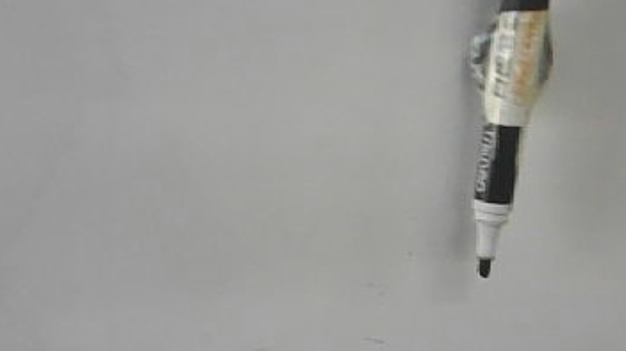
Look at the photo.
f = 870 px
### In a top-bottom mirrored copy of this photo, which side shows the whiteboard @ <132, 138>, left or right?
left

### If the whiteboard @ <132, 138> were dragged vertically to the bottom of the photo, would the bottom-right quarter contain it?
no

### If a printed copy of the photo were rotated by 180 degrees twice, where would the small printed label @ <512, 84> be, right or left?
right

